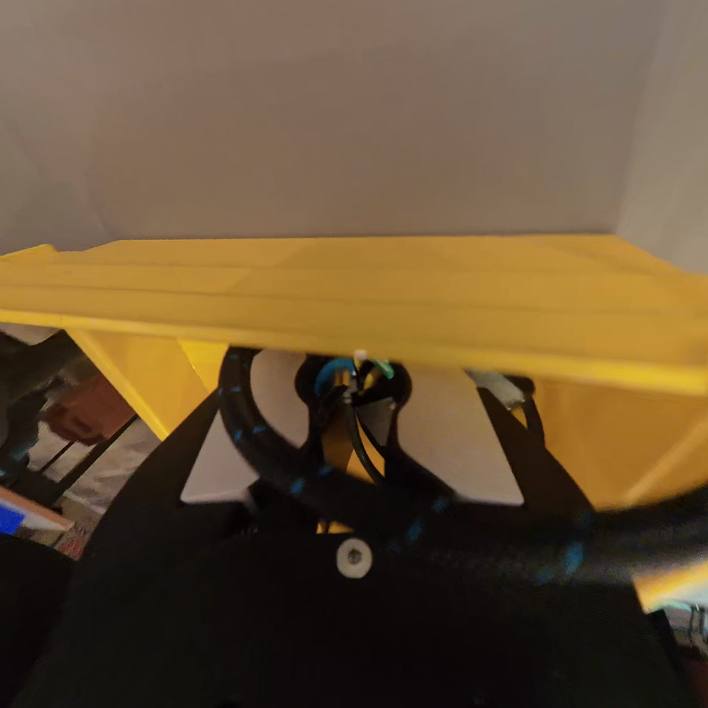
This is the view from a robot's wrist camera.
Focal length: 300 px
Q: how much farther is pixel (162,362) compared to pixel (665,118)
Answer in centimetres. Digits only.
A: 12.3
Q: Let me know the depth of pixel (680,133). Answer in centimetres. Digits only.
A: 10.0
Q: What distance separates pixel (707,124) from the camera? Answer in centimetres. Digits only.
A: 9.7
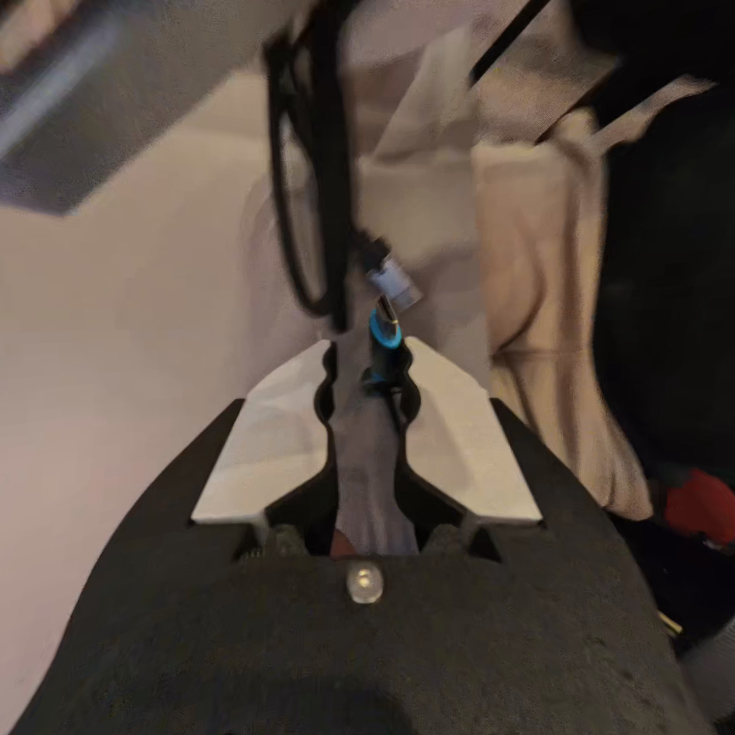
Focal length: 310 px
Q: how much farther is pixel (556,141) compared to pixel (416,448)
Answer in centimetres. Digits only.
A: 24.5
Q: Let me know the depth of pixel (546,432). Answer in centimetres. Digits only.
A: 29.7
Q: What distance separates pixel (422,410) from the camera? Answer in centimetres. Digits only.
A: 8.8
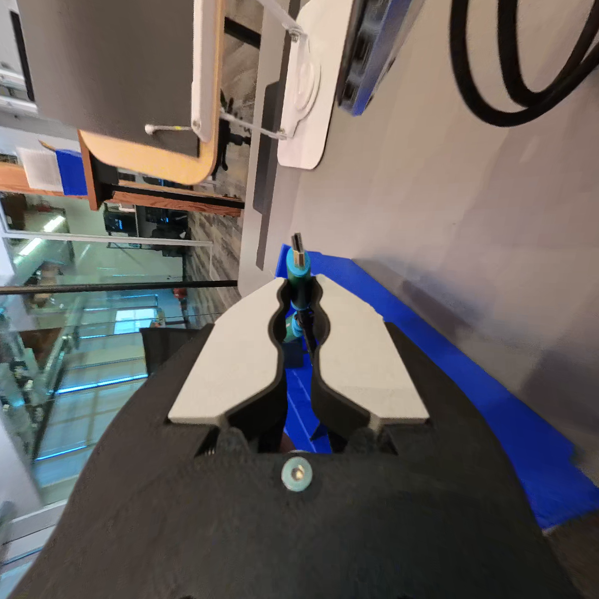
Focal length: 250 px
Q: how much farther is pixel (57,267) compared to pixel (244,39)
Answer in centimetres. Digits only.
A: 283.2
Q: Let me know the depth of pixel (360,369). Answer in centimetres. Digits only.
A: 7.5
Q: What distance separates pixel (509,168) from the camera? Answer in centimetres. Digits only.
A: 19.1
